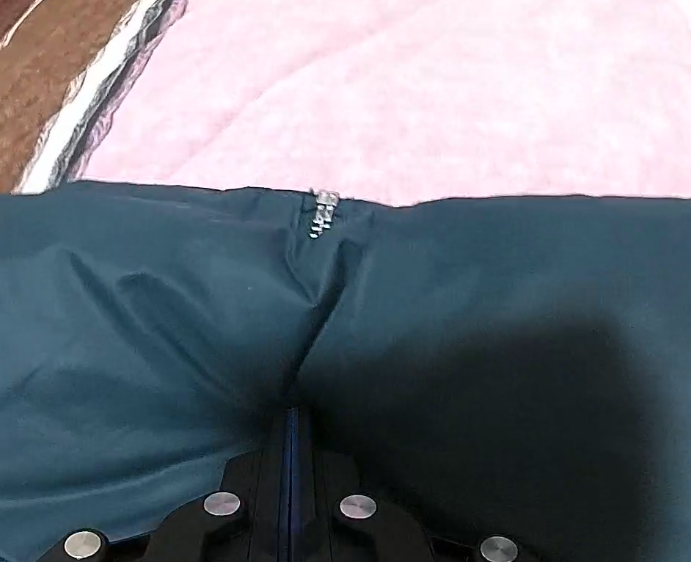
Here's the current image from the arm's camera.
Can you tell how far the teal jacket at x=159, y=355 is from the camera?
13.7 cm.

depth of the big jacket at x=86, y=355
13.3 cm.

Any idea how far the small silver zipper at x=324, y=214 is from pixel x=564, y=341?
9.2 cm.

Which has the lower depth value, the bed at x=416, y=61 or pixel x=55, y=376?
Pixel x=55, y=376.

